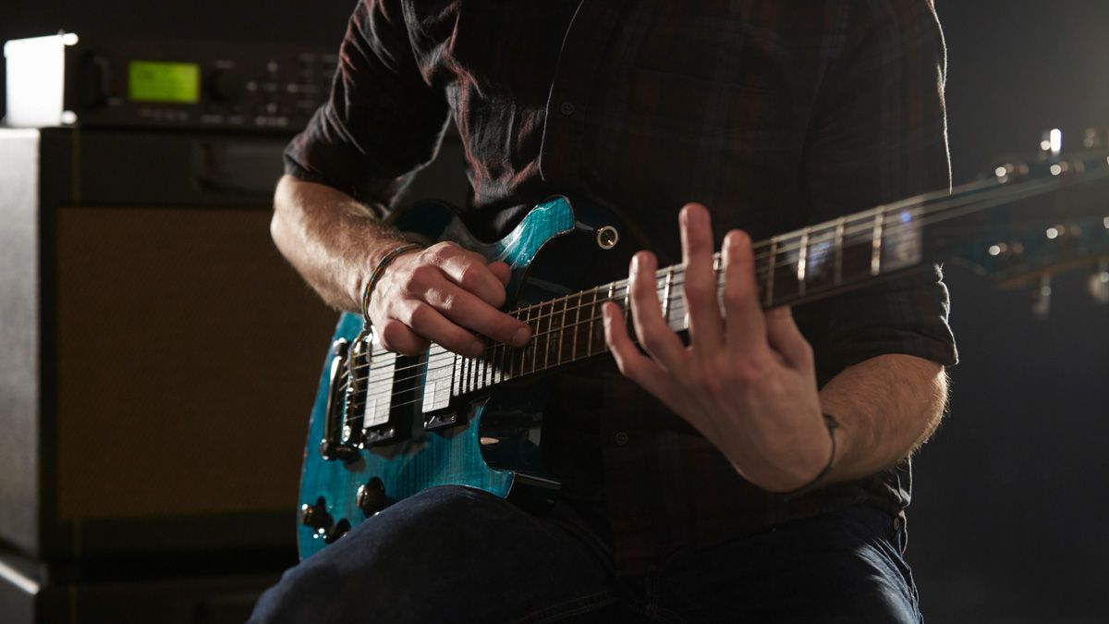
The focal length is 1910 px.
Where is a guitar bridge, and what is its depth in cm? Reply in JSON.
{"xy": [336, 409], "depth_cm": 157.2}
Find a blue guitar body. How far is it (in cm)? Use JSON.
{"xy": [470, 420], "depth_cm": 137.8}
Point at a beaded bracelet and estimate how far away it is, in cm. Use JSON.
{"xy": [826, 468], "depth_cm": 116.1}
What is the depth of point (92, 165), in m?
1.960
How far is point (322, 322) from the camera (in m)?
2.070
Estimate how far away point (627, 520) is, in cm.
132.0
